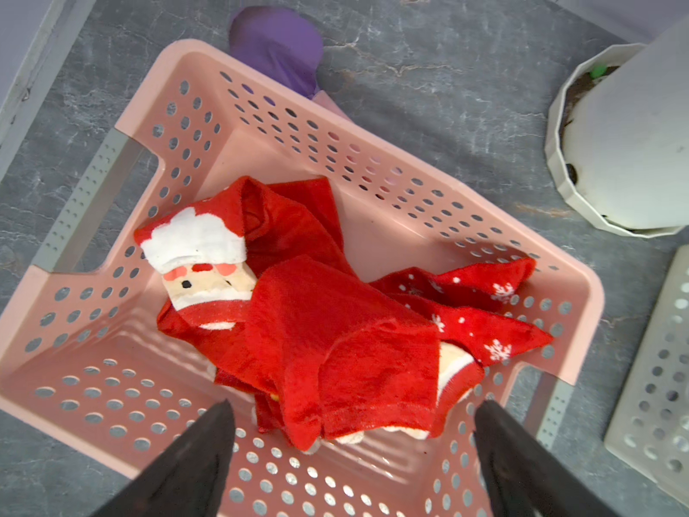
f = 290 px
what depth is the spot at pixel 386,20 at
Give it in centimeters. about 26.6 cm
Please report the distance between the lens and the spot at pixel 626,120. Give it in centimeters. about 20.4 cm
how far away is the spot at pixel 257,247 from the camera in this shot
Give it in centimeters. about 22.3 cm
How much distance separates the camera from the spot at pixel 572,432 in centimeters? about 25.7 cm
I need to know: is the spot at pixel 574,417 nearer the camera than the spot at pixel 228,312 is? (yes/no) no
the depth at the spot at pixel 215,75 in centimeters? about 18.4 cm
